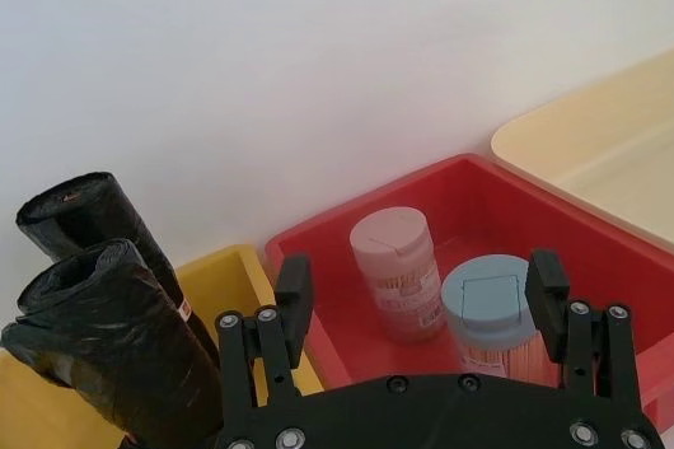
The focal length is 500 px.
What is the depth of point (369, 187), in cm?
40.1
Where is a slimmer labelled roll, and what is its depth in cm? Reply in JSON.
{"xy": [80, 207], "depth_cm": 24.9}
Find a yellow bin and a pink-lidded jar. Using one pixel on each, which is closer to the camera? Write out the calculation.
Yellow bin: at (235, 270), depth ≈ 36.4 cm
Pink-lidded jar: at (391, 265), depth ≈ 30.3 cm
Depths: 30.3 < 36.4
Closer to the camera: pink-lidded jar
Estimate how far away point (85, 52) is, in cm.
28.5
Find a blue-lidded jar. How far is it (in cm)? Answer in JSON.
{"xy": [491, 308], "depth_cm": 23.6}
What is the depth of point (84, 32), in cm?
28.1
